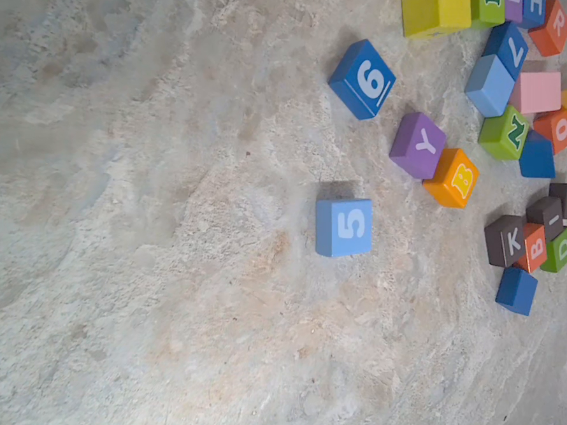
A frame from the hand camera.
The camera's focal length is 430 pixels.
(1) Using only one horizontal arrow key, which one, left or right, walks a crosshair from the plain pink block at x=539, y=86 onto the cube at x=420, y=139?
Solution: Left
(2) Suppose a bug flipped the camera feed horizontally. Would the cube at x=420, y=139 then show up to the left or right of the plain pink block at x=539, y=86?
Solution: Right
